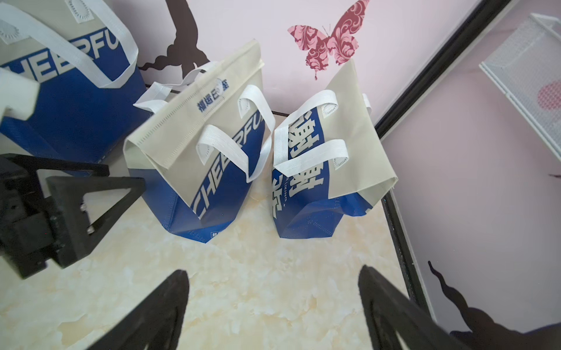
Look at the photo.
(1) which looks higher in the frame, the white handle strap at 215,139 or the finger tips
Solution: the white handle strap at 215,139
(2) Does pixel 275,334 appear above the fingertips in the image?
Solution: no
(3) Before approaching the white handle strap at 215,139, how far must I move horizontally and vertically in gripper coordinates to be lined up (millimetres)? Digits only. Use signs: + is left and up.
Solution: [63, 21]
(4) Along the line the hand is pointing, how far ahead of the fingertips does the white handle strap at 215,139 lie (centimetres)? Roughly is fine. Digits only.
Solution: 13
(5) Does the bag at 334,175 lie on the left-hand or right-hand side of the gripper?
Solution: right
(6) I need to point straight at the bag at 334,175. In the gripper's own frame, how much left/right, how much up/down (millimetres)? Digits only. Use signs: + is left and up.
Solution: [-79, -38]
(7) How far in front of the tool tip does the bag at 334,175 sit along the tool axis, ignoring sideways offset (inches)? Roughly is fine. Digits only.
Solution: 7
